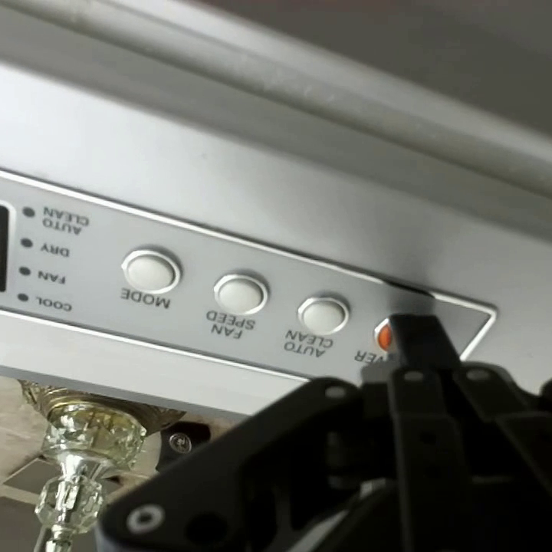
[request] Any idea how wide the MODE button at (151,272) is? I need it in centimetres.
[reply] 1.6 centimetres.
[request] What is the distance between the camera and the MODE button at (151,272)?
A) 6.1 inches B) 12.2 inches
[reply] A
